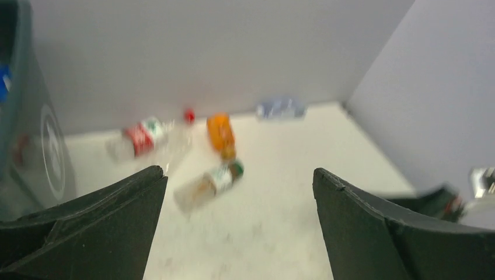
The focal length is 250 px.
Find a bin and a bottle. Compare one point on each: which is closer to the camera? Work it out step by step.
Bin: at (37, 172), depth ≈ 28.1 cm
Bottle: at (205, 188), depth ≈ 54.7 cm
Depths: 28.1 < 54.7
Closer: bin
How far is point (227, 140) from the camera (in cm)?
64.8
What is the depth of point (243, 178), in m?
0.64
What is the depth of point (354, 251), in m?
0.09
